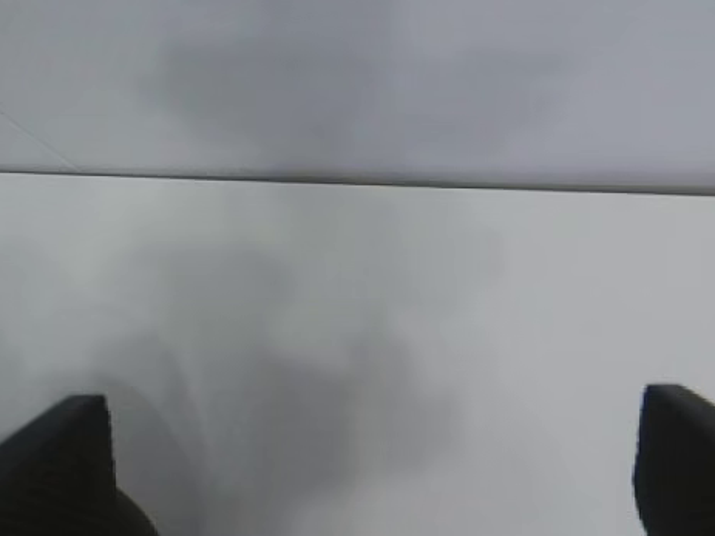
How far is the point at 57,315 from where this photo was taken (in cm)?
43.4

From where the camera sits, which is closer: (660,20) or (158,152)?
(660,20)

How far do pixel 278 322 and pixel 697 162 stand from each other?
23.1 cm

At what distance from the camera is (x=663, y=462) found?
0.109 meters

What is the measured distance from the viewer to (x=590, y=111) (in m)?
0.373

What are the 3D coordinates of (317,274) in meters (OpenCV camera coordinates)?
(-0.021, 0.003, 0.408)

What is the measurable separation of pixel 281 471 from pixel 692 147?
25.8 cm

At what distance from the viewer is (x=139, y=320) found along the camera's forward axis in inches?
16.59

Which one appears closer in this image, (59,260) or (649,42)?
(649,42)

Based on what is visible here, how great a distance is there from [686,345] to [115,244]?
304 millimetres

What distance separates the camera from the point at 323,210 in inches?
16.53

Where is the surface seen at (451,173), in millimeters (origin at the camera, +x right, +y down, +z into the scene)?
(54, -54, 440)

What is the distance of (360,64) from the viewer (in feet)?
1.191

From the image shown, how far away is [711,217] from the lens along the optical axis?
37.2cm

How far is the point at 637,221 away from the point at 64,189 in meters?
0.325

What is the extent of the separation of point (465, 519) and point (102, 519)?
0.858ft

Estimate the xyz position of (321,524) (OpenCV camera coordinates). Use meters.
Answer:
(-0.016, 0.118, 0.363)

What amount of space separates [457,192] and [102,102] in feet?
0.653

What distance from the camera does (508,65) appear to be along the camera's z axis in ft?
1.148

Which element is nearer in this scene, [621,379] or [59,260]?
[621,379]

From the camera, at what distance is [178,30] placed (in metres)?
0.359
